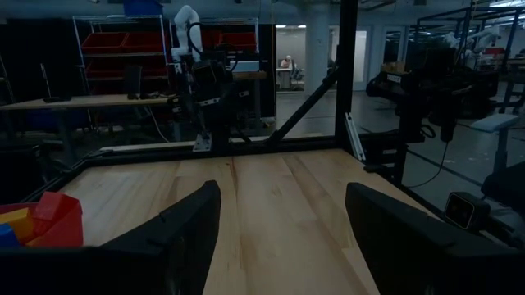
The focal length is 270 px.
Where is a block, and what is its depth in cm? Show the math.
Pixel: (17, 218)
Endpoints: (13, 210), (21, 242)
Apparent span = sqrt((21 - 13)^2 + (242 - 210)^2) = 33 px
Actual span: about 4.7 cm
Distance = focal length * actual span / apparent span = 270 * 4.7 / 33 = 38.5 cm
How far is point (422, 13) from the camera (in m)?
4.168
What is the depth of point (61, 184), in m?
0.605
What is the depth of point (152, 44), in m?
3.884
